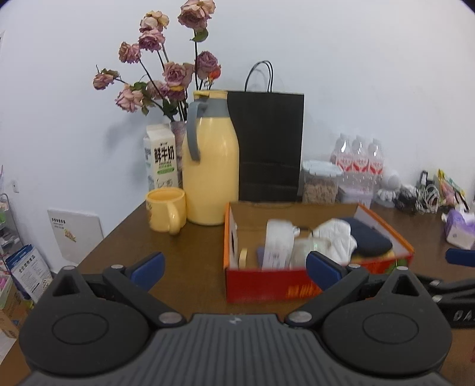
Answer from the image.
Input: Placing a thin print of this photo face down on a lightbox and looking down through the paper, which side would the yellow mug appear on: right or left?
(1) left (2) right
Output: 2
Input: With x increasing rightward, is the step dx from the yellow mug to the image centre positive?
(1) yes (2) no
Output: 1
